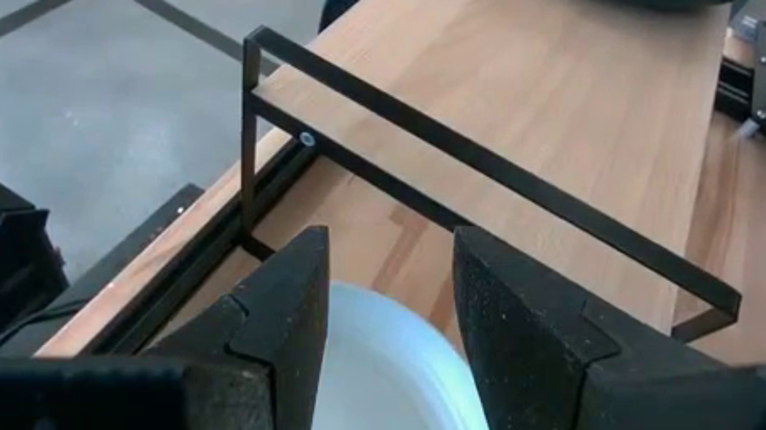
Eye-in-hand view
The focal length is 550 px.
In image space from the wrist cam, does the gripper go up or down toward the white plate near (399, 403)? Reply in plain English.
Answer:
I'd say down.
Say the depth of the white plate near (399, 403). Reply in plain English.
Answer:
Roughly 30.9 cm from the viewpoint.
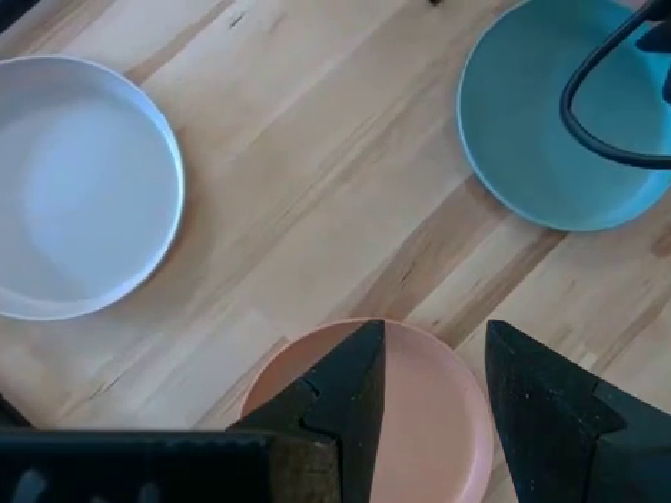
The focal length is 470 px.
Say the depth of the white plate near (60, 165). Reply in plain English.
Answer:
Roughly 33.9 cm from the viewpoint.
